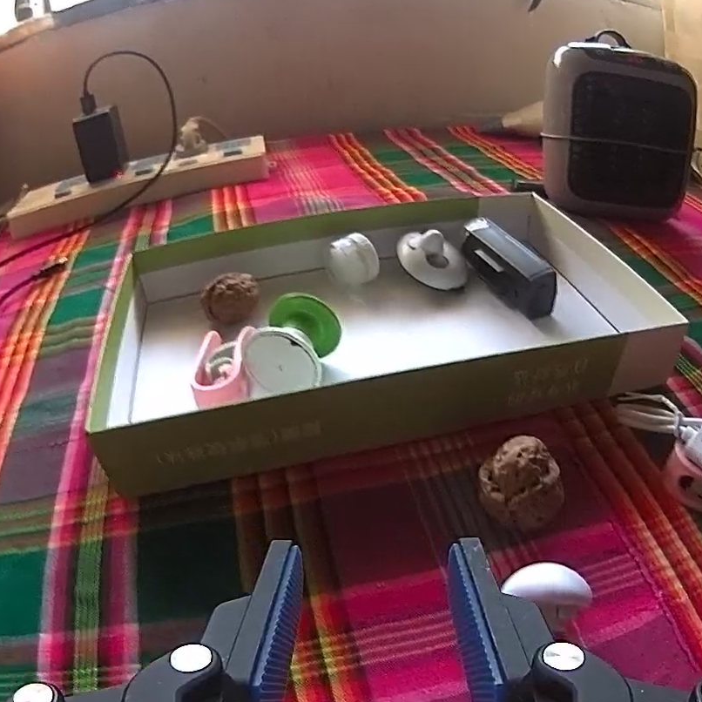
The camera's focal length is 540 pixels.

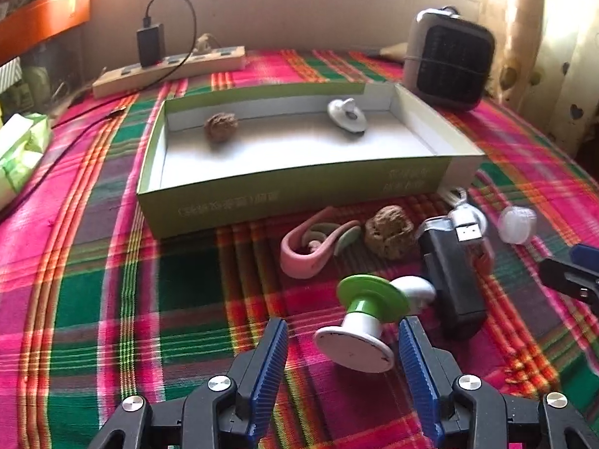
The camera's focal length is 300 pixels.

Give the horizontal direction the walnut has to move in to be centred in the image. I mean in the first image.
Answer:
left
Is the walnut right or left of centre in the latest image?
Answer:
right
